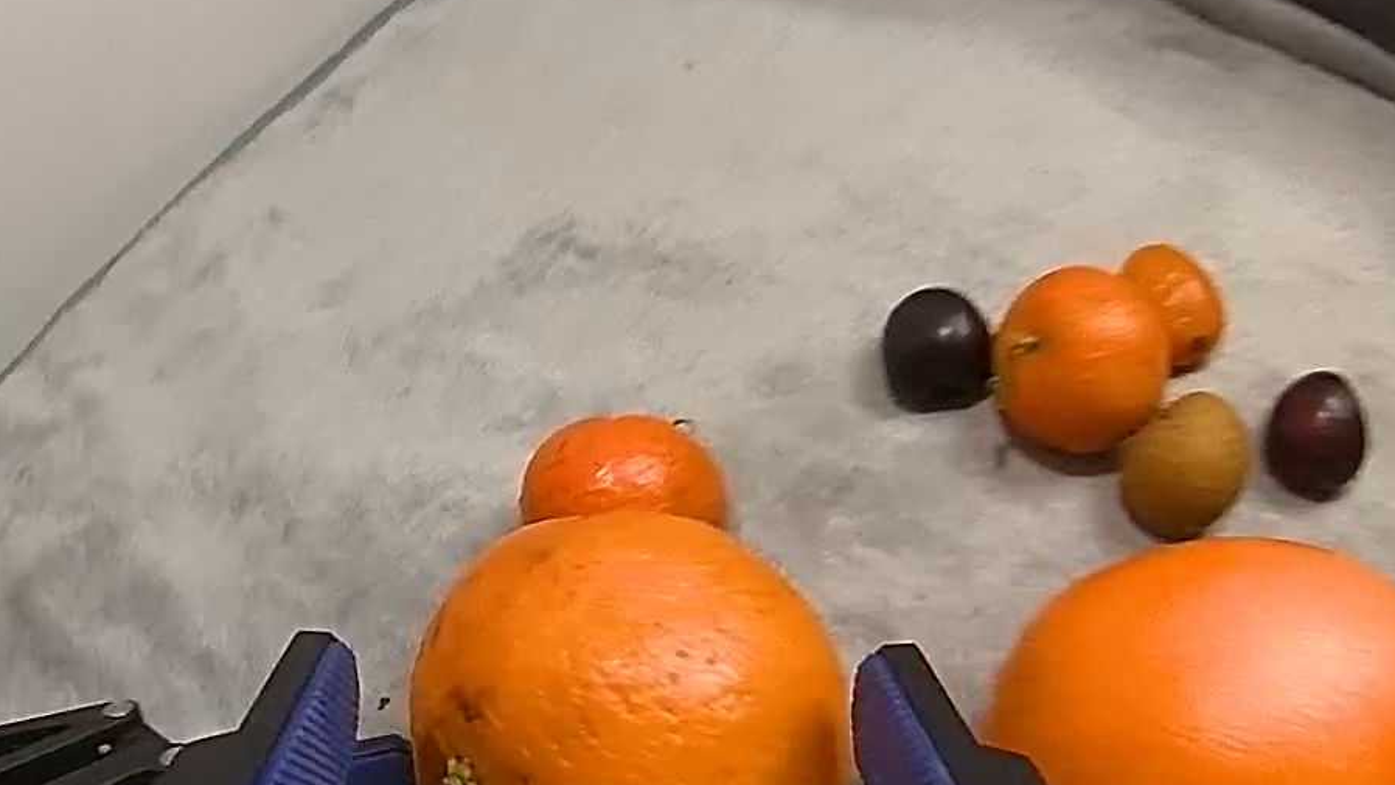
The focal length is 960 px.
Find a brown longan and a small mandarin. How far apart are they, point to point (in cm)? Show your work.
Brown longan: at (1186, 443), depth ≈ 15.4 cm
Small mandarin: at (623, 474), depth ≈ 17.8 cm
Gap in the image plane ≈ 10.5 cm
Depth gap = 17.8 - 15.4 = 2.4 cm
Straight-line distance = sqrt(gap in the image plane^2 + depth gap^2) = sqrt(10.5^2 + 2.4^2) = 10.8 cm
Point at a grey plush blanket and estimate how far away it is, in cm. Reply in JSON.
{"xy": [589, 176], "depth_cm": 27.5}
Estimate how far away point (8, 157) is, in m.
0.304
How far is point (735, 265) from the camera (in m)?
0.239
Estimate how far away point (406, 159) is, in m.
0.311
